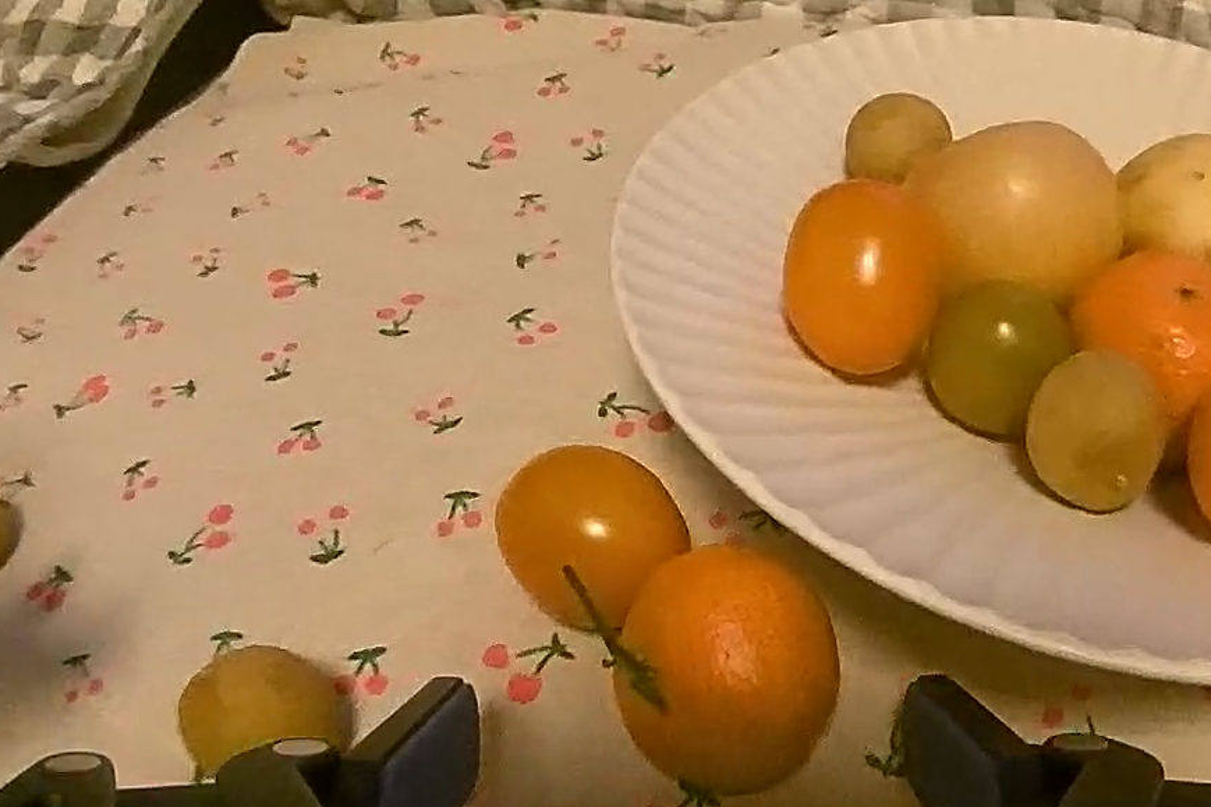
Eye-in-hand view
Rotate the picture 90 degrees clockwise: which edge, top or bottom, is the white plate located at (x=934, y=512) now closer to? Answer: Bottom
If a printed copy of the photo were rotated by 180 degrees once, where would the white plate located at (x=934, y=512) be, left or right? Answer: Left
